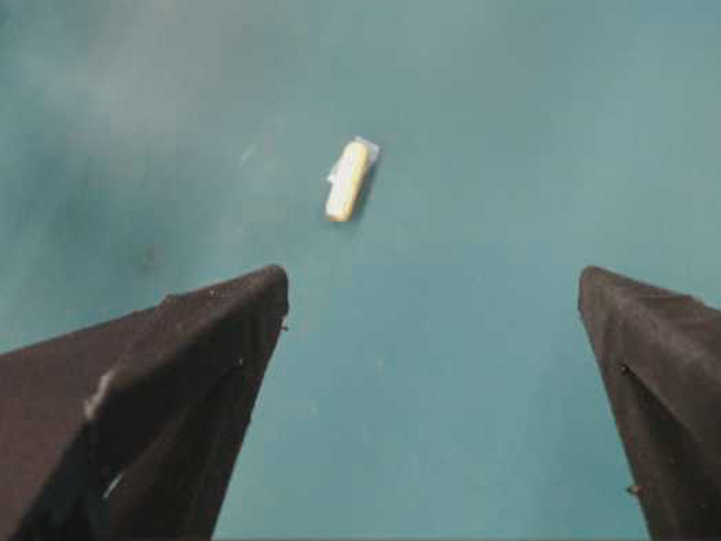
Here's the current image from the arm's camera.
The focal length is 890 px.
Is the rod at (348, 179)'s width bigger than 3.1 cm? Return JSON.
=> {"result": false}
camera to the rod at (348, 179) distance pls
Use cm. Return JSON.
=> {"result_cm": 28.7}
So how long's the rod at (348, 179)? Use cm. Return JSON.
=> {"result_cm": 2.9}
